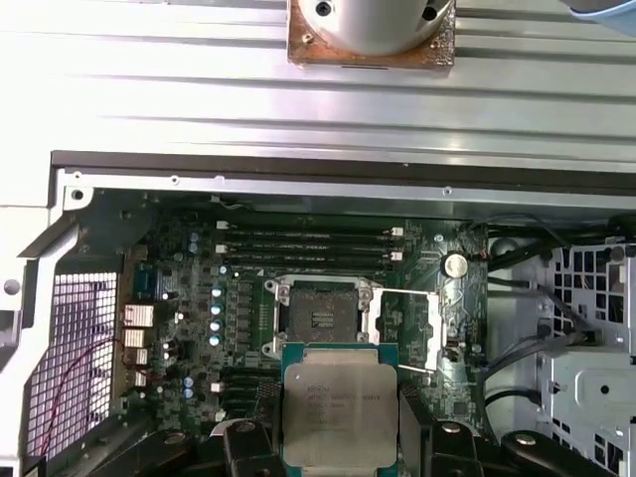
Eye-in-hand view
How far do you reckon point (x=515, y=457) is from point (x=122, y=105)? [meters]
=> 0.407 m
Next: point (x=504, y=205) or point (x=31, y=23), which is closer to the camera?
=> point (x=504, y=205)
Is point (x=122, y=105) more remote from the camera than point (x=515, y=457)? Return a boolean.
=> true
